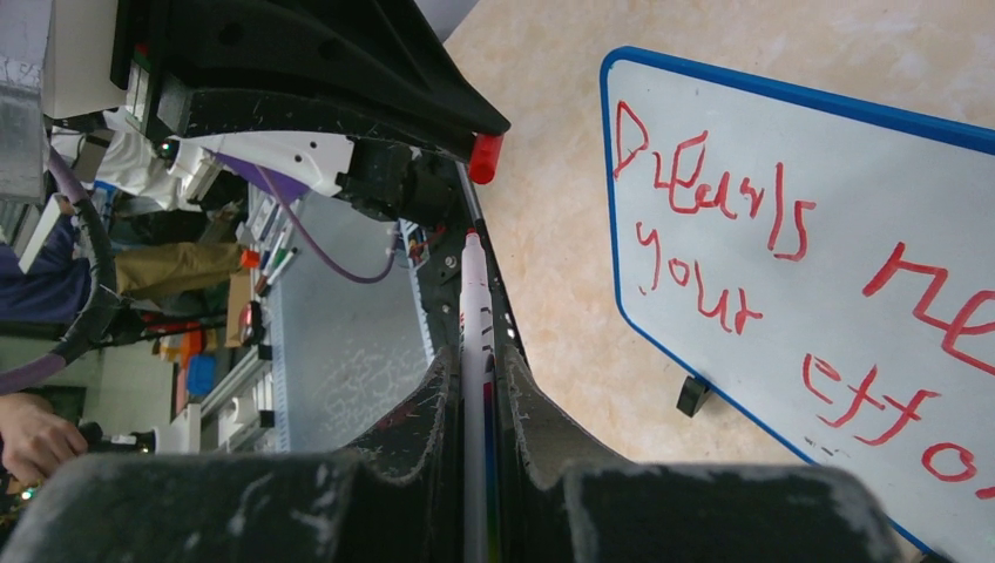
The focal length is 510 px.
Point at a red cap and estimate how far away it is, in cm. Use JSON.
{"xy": [485, 155], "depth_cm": 20.9}
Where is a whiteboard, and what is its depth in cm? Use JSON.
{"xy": [803, 198], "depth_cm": 21.0}
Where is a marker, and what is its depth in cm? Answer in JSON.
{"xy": [478, 298], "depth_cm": 15.9}
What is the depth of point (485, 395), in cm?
10.1
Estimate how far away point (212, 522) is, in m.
0.03
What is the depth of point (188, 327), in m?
3.25
